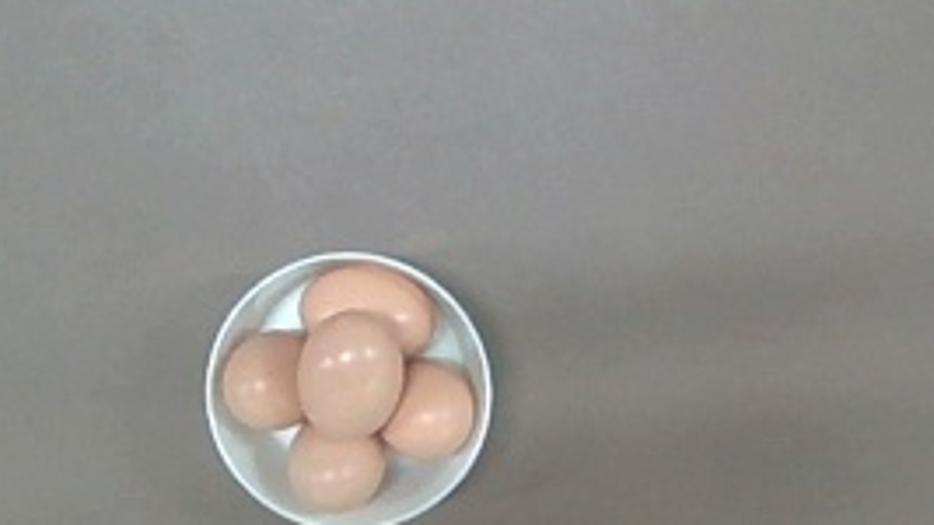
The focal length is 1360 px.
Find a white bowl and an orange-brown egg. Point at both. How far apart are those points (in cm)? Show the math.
White bowl: pixel (421, 484), depth ≈ 57.9 cm
Orange-brown egg: pixel (383, 292), depth ≈ 56.9 cm
Difference in the image plane ≈ 8.4 cm
Depth difference = 57.9 - 56.9 = 1.0 cm
Distance = √(difference in the image plane² + depth difference²) = √(8.4² + 1.0²) = 8.5 cm
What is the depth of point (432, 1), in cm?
59.8
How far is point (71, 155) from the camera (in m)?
0.600
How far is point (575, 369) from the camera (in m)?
0.617
